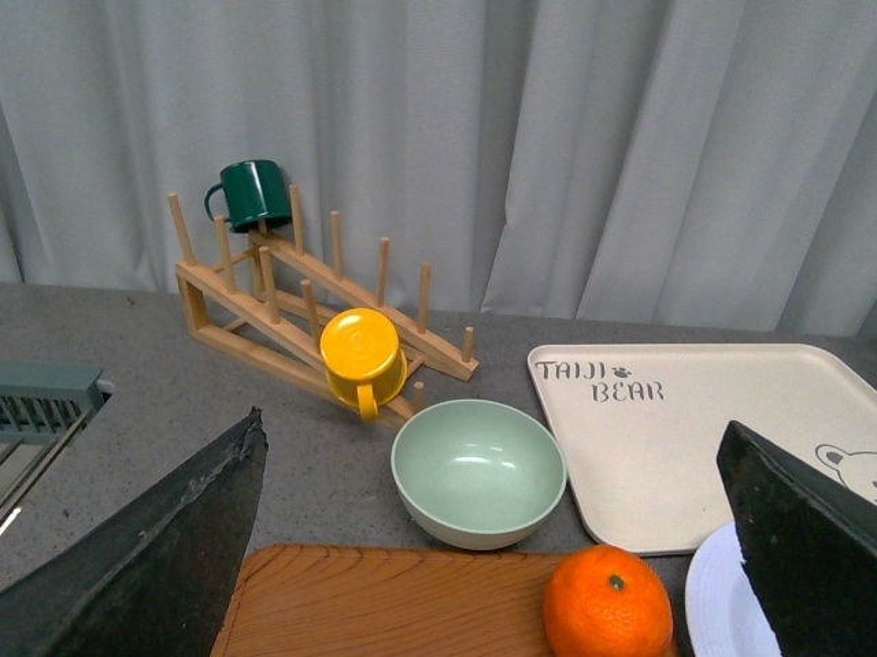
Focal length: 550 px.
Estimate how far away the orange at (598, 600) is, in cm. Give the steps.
Actual size: about 7.3 cm
Edge pixels: (543, 600), (669, 600)
Size in pixels = 669 - 543 = 126 px
Depth = focal length * actual size / size in pixels = 550 * 7.3 / 126 = 31.9 cm
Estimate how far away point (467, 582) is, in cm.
38.2
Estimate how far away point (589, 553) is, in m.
0.337
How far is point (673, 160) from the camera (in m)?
0.591
